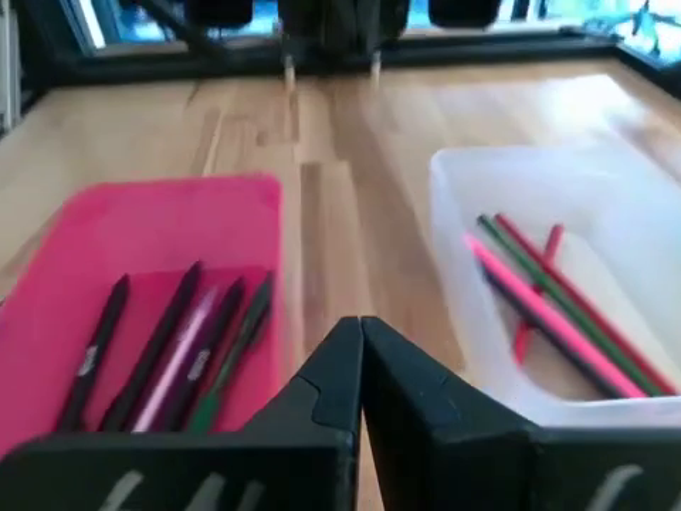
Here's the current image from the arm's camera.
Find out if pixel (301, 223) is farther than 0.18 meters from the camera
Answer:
Yes
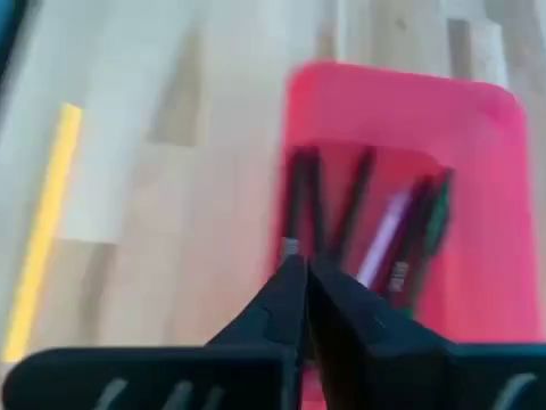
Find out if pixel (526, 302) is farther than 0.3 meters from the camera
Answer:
No
